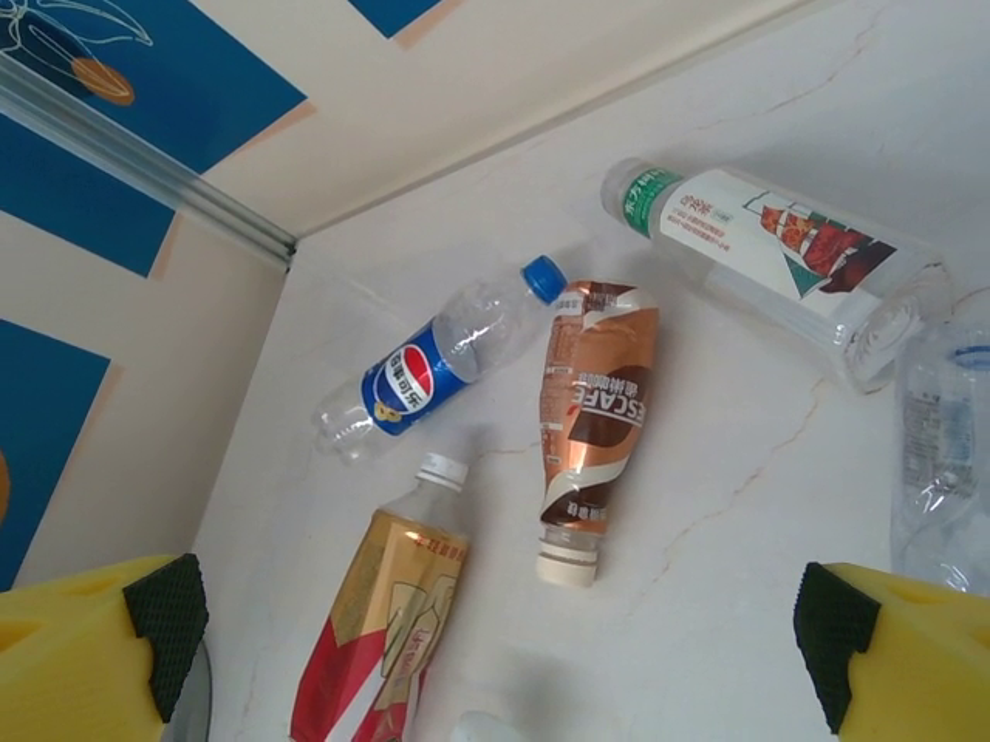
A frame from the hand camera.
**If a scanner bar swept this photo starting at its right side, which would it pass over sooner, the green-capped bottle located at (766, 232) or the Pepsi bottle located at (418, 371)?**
the green-capped bottle

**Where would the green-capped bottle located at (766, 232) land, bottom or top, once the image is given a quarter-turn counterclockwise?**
top

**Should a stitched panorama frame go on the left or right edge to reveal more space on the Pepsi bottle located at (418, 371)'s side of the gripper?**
left

